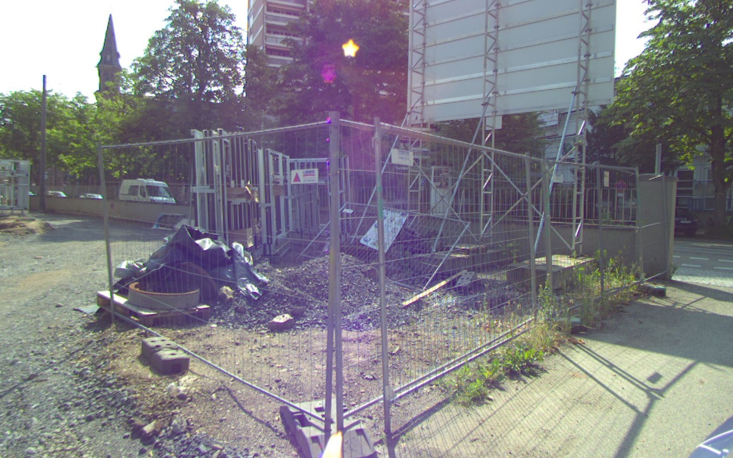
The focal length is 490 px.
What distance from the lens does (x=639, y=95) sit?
25734mm

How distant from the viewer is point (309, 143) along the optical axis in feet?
139

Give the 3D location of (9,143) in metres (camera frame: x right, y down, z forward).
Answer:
(-34.63, -7.96, 43.96)

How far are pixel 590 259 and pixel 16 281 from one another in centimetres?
1036

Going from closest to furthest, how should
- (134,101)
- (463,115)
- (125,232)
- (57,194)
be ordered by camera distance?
(463,115)
(125,232)
(134,101)
(57,194)

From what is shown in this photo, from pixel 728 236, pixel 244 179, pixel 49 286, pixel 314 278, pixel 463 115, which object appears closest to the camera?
pixel 314 278

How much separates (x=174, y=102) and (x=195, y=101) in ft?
14.6

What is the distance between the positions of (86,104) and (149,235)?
3044 cm

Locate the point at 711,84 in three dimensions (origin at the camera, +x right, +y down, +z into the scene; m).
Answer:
(15.99, -6.52, 23.89)

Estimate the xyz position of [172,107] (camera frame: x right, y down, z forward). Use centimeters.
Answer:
(-1062, -644, 2557)

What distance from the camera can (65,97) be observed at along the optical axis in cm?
4667

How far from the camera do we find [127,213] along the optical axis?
24663 millimetres

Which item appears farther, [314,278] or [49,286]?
[49,286]

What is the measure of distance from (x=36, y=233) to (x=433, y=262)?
1466 centimetres

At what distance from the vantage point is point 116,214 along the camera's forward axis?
25588 millimetres

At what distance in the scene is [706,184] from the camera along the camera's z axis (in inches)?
1436

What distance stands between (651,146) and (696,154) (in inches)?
494

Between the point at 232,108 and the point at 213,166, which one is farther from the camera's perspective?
the point at 232,108

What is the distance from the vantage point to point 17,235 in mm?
15177

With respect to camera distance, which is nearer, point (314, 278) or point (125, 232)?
point (314, 278)

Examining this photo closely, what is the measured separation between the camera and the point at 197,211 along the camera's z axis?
7621 millimetres

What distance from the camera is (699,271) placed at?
12.5m

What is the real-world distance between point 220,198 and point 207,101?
22419 millimetres
